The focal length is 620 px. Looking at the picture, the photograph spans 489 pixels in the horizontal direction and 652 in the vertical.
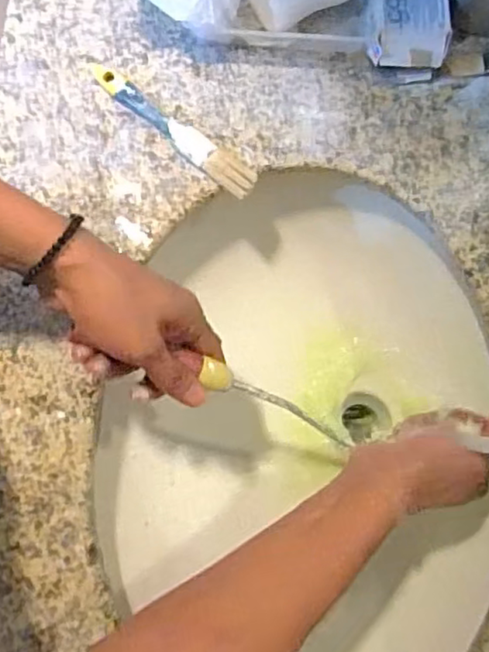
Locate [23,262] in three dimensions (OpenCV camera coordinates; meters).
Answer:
(-0.135, -0.041, 0.379)

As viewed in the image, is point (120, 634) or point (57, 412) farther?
point (57, 412)

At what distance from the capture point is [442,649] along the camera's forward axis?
520mm

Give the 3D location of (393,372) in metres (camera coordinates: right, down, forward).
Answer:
(0.147, 0.042, 0.618)

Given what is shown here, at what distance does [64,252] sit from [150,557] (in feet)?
0.97

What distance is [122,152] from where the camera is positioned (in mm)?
511

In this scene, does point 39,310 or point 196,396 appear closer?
point 196,396

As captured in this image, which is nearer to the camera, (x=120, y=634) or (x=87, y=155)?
(x=120, y=634)

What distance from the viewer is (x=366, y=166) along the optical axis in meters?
0.51

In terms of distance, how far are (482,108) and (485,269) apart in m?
0.14

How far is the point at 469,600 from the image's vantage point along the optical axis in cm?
54.6

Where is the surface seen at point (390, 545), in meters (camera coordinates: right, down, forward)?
(0.134, 0.194, 0.593)

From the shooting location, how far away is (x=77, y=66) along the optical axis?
0.52m

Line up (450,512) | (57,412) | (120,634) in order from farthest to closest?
(450,512)
(57,412)
(120,634)

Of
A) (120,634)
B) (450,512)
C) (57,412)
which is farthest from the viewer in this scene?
(450,512)

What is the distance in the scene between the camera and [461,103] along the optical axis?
0.51m

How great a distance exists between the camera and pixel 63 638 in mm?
476

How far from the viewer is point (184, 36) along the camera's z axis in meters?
0.52

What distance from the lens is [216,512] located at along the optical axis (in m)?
0.60

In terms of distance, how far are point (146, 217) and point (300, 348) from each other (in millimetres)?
209

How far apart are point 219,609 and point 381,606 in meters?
0.23

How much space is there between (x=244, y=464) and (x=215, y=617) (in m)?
0.21

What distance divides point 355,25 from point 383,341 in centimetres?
30.0
